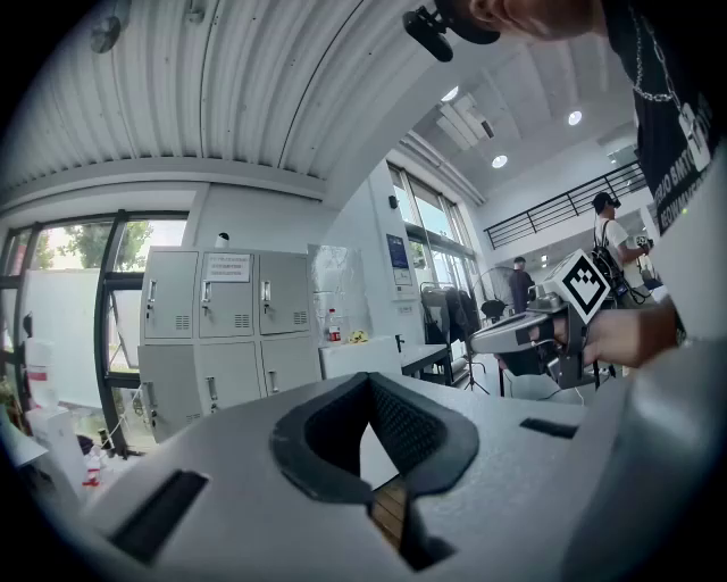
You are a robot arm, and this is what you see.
Query: Any idea how far the spot at (x=359, y=323) is from the spot at (x=404, y=299) in feet? Answer in JSON.
Result: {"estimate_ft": 3.3}
Query: distance camera the spot at (x=502, y=185)
(in feet) Answer in JSON.
Result: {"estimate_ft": 14.7}
Query: How far off is the spot at (x=295, y=306) from whoever took this picture in feet? Answer in JSON.
Result: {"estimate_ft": 2.9}
